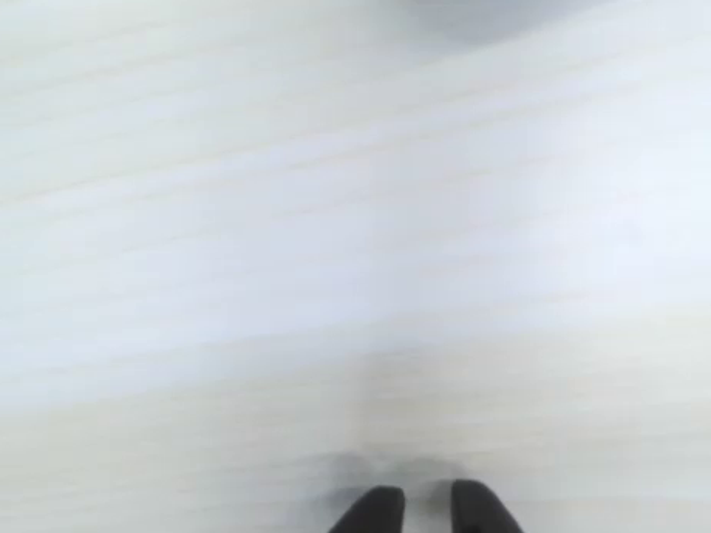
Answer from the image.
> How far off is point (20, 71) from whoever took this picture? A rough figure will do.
16cm.
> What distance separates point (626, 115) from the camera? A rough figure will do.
13cm.
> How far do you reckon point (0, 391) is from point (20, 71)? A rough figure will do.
9cm.
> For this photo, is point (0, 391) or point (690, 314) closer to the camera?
Point (690, 314).
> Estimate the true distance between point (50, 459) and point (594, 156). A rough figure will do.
16cm.
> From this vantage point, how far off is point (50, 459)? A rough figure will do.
14cm.
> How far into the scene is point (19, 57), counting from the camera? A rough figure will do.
16cm.
